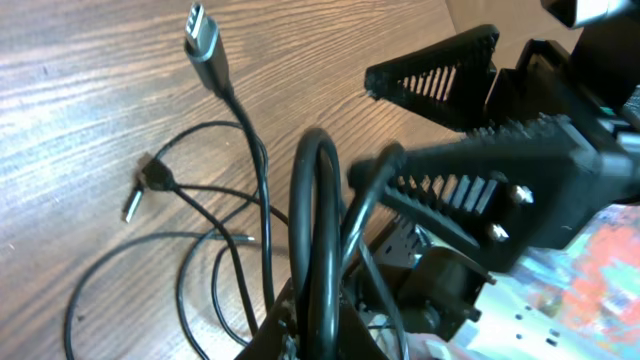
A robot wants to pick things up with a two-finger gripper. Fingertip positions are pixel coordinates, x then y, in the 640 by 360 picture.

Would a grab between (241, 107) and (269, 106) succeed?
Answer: No

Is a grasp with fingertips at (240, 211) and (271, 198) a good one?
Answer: Yes

